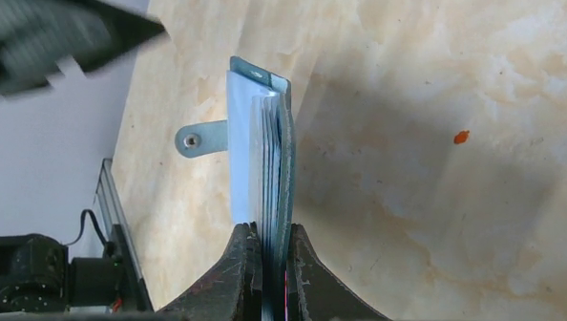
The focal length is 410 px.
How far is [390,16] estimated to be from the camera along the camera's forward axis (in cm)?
21.2

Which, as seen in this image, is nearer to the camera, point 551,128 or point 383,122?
point 551,128

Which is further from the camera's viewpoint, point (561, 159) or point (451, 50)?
point (451, 50)

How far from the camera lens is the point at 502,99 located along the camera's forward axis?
0.156 meters

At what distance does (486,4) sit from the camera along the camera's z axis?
6.62 inches

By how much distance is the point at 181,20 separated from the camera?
1.650 ft

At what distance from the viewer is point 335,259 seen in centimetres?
22.0

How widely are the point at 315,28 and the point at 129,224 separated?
432 millimetres

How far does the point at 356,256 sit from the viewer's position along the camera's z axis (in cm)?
20.8

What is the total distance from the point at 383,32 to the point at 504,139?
0.295 feet

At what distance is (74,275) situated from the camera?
0.501 meters

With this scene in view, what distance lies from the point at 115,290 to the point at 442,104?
482mm

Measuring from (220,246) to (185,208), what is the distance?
89 mm

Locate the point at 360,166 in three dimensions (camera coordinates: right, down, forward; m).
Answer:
(0.040, 0.003, 0.215)

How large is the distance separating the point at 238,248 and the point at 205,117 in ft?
0.988

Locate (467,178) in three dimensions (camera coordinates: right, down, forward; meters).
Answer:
(0.073, 0.007, 0.164)

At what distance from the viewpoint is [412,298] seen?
176 millimetres

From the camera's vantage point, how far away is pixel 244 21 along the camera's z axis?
1.168 feet

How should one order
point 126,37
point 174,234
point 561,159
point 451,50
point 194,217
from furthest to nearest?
point 174,234
point 194,217
point 126,37
point 451,50
point 561,159

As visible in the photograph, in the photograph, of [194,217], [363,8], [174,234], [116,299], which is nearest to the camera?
[363,8]

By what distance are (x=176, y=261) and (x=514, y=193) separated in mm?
342

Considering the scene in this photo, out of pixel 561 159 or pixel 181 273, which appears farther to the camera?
pixel 181 273

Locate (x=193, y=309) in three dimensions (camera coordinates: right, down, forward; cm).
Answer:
(-1.7, 2.7, 7.5)
